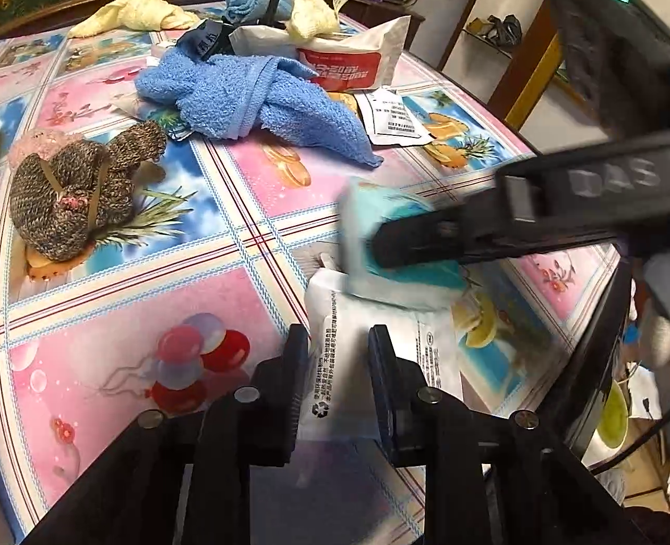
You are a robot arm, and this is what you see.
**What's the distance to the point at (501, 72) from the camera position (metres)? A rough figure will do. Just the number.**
1.07

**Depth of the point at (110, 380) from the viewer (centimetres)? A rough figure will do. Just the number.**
10

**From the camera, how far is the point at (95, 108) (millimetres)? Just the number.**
185

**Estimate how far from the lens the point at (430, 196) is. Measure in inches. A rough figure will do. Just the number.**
9

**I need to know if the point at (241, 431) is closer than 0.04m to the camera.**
nope

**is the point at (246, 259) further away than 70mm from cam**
yep

